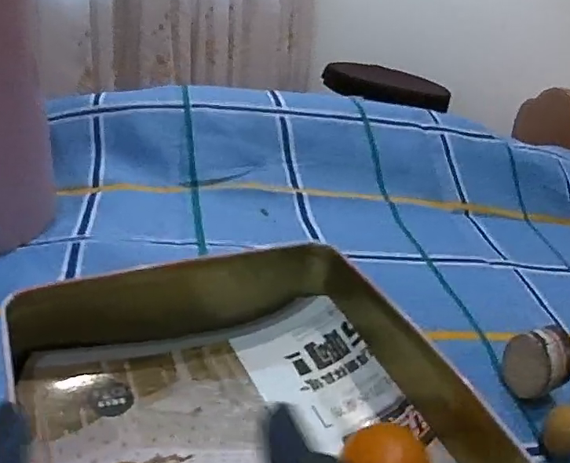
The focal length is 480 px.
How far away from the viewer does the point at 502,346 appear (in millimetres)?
253

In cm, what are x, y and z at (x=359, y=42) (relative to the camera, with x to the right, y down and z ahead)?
(45.2, -101.3, 246.4)

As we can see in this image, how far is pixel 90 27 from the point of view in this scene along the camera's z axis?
3.527 ft

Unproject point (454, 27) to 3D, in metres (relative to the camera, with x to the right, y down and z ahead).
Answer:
(0.959, -1.073, 2.291)

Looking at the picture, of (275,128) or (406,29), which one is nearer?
(275,128)

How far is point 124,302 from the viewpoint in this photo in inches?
7.49

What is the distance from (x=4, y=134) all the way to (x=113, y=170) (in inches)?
4.69

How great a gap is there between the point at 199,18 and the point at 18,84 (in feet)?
4.714

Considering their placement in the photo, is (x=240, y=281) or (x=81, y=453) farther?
(x=240, y=281)

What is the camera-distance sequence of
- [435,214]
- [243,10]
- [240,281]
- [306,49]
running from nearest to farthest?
[240,281] → [435,214] → [243,10] → [306,49]

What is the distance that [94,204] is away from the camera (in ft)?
1.056

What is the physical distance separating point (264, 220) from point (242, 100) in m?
0.127

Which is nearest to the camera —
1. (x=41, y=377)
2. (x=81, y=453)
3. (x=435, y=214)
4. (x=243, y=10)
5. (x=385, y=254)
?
(x=81, y=453)

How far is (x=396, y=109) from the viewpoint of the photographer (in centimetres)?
44.0

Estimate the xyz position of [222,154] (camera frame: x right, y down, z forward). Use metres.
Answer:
(-0.047, -0.060, 0.373)

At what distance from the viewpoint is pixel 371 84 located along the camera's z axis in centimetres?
200.9

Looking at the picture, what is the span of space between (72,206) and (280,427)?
0.893 feet

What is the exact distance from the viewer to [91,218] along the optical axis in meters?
0.303

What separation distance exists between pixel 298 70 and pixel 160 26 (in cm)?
119.5

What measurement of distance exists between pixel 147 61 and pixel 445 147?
3.575 feet

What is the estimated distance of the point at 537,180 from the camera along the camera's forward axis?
0.435m

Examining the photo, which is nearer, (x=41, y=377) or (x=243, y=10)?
(x=41, y=377)

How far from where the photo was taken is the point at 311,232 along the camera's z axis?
33.1 centimetres
